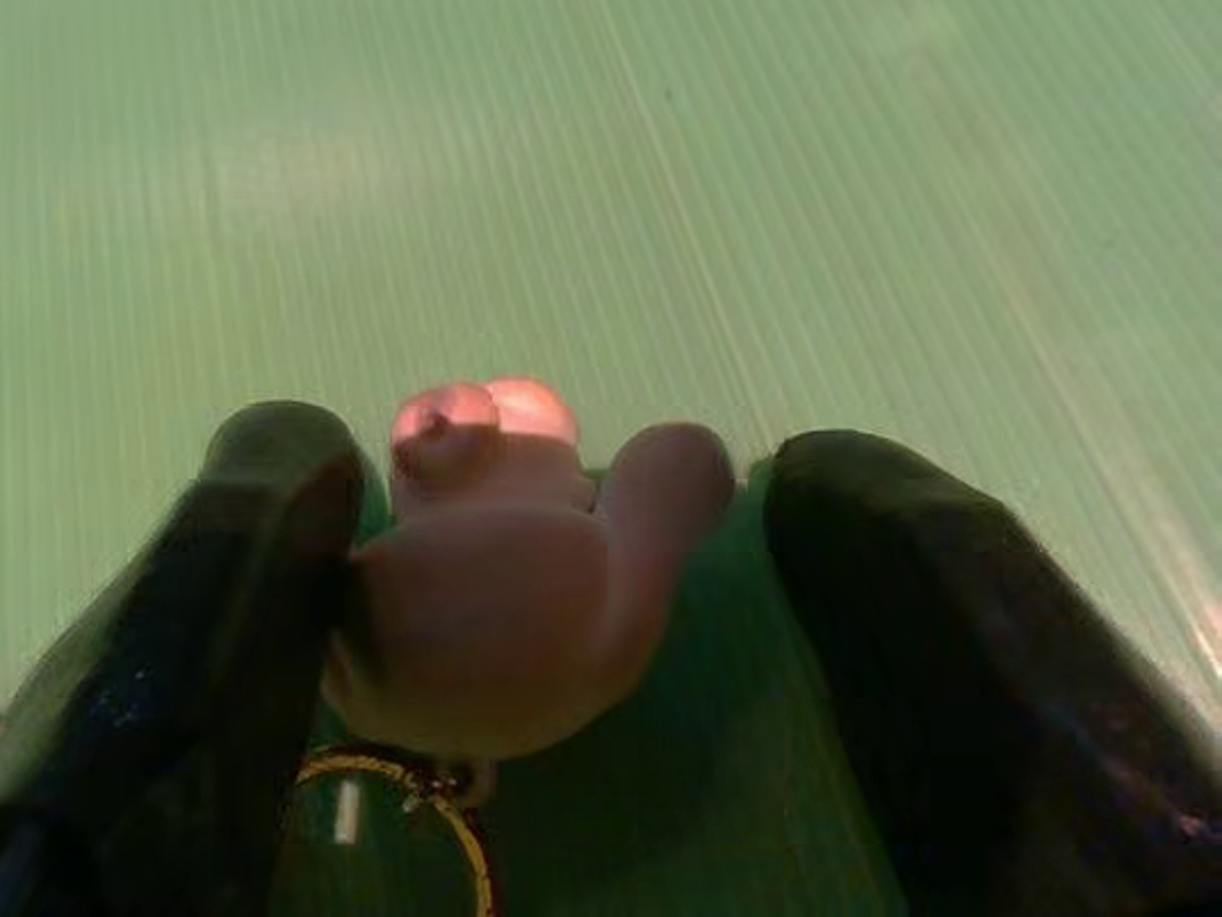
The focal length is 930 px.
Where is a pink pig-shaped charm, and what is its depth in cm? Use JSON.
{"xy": [509, 603], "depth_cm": 8.9}
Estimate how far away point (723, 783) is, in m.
0.091
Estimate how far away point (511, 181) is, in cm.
12.7
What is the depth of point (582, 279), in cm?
11.9
